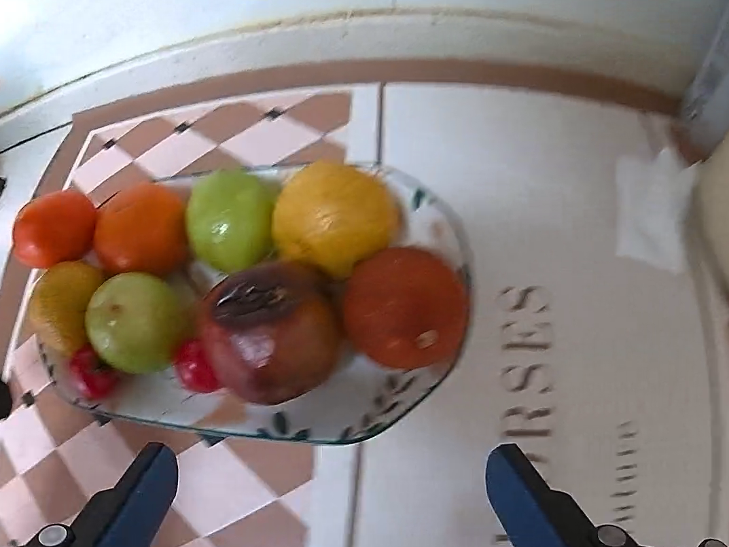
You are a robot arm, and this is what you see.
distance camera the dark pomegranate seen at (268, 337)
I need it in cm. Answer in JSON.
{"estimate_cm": 16.5}
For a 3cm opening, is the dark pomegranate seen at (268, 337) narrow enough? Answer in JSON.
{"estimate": false}
